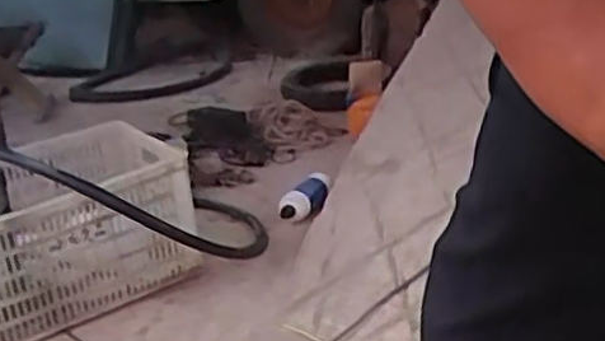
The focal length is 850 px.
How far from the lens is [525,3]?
0.401m

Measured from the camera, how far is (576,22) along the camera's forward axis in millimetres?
391

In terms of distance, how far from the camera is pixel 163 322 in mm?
1388

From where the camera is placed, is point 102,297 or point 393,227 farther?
point 393,227

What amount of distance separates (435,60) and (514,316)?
5.089 ft

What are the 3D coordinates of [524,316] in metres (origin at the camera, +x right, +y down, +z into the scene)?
(0.134, 0.088, 0.512)

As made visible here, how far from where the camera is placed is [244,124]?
91.66 inches

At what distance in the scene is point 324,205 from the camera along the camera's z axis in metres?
1.717

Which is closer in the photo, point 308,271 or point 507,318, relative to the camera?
point 507,318

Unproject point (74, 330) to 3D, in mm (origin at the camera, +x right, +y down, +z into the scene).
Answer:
(-372, 260, 1373)

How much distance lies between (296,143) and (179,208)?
2.690ft

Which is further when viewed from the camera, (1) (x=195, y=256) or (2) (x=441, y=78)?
(2) (x=441, y=78)

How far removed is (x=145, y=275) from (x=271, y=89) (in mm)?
1294

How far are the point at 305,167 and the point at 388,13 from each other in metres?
0.902

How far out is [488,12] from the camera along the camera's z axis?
1.362 feet

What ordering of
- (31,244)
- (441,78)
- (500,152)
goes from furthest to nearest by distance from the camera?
1. (441,78)
2. (31,244)
3. (500,152)

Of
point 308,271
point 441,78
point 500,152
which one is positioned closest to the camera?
point 500,152

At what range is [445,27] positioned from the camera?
2.134 meters

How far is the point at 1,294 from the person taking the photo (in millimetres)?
1322

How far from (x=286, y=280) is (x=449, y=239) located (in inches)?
37.39

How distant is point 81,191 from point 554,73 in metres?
1.052

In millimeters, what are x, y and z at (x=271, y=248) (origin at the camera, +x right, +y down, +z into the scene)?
(-59, 147, 1593)

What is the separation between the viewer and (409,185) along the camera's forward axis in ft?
5.400
